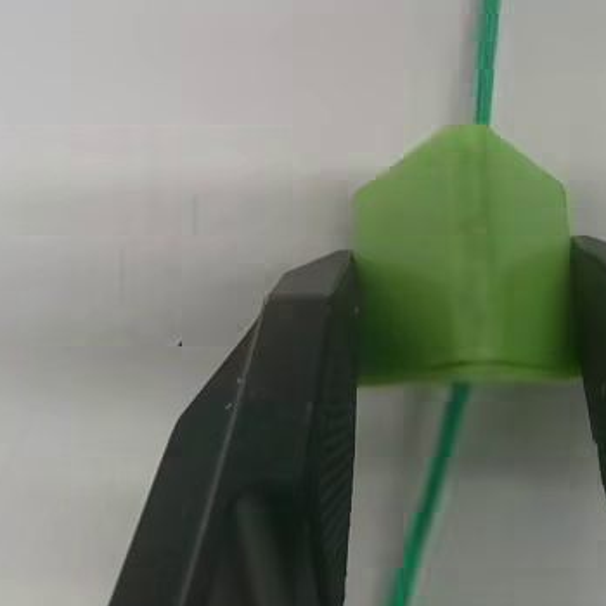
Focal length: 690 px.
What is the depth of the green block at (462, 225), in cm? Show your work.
Physical size ≈ 3.2 cm
Edges: (458, 127), (469, 379)
Size in the image = √((469 - 458)² + (379 - 127)²) = 252 px
Depth = focal length · physical size / size in the image = 690 · 3.2 / 252 = 8.8 cm
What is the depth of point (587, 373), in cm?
8.7
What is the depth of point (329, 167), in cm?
11.4
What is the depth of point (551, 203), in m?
0.096
